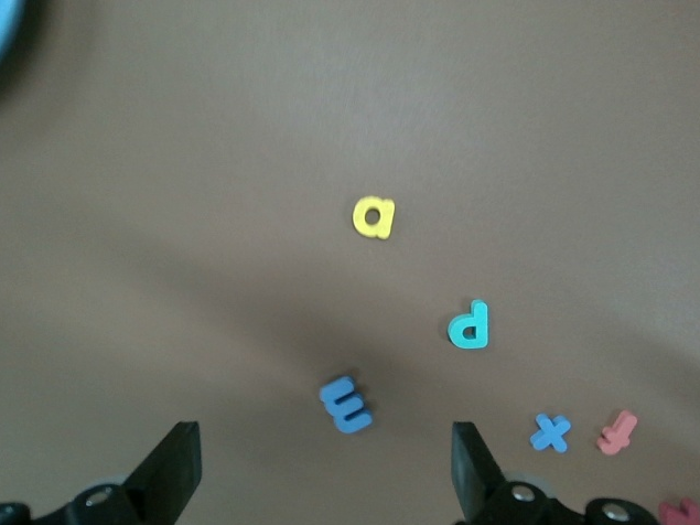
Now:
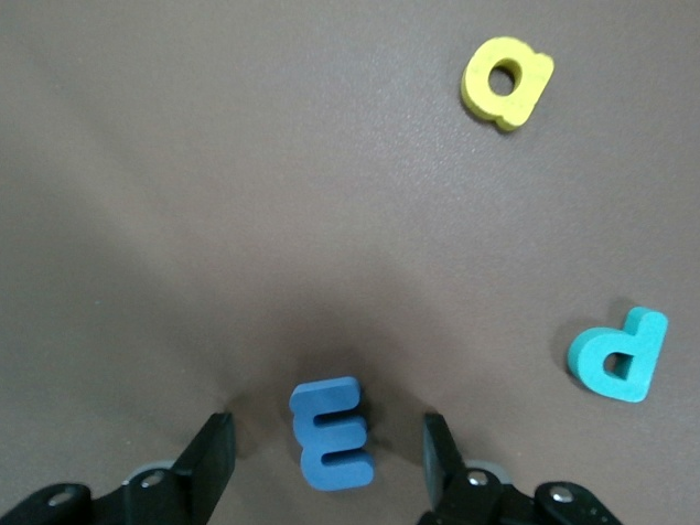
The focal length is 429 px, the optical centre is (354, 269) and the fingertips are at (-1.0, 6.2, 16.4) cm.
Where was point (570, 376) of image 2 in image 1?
[450, 343]
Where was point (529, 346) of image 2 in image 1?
[428, 334]
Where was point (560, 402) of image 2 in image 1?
[450, 356]
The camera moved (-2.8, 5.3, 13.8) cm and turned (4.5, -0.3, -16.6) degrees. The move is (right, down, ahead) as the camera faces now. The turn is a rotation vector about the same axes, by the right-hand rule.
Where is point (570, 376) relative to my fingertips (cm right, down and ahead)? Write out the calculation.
In image 1: (450, 343)
Lens distortion: small
Without the rotation = (450, 343) rotated by (-4.5, 0.3, 16.6) degrees = (424, 403)
Parallax in x = 424 − 570 = -146 px
Pixels from centre = 424 − 354 = 70 px
Depth = (focal length × move right − pixels from centre × move ahead) ÷ parallax = (429 × (-2.8) − 70 × 13.8) ÷ (-146) = (-1201.2 − 966) ÷ (-146) = -2167.2 ÷ (-146) = 14.8 cm
Right of the camera = (x − centre x) × depth ÷ focal length = (570 − 354) × 14.8 ÷ 429 = 7.5 cm
Down from the camera = (y − centre y) × depth ÷ focal length = (376 − 269) × 14.8 ÷ 429 = 3.7 cm
Offset = (right, down, depth) − fingertips = (7.5, 3.7, 14.8) − (-1.0, 6.2, 16.4) = (8.5, -2.5, -1.6) cm
Is that point where the fingertips would close? no
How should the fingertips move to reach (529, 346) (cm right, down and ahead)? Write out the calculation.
In image 1: (428, 334)
Lens distortion: small
Without the rotation = (428, 334) rotated by (-4.5, 0.3, 16.6) degrees = (405, 388)
Parallax in x = 405 − 529 = -124 px
Pixels from centre = 405 − 354 = 51 px
Depth = (focal length × move right − pixels from centre × move ahead) ÷ parallax = (429 × (-2.8) − 51 × 13.8) ÷ (-124) = (-1201.2 − 703.8) ÷ (-124) = -1905 ÷ (-124) = 15.4 cm
Right of the camera = (x − centre x) × depth ÷ focal length = (529 − 354) × 15.4 ÷ 429 = 6.3 cm
Down from the camera = (y − centre y) × depth ÷ focal length = (346 − 269) × 15.4 ÷ 429 = 2.8 cm
Offset = (right, down, depth) − fingertips = (6.3, 2.8, 15.4) − (-1.0, 6.2, 16.4) = (7.3, -3.4, -1.0) cm
Is that point where the fingertips would close? no
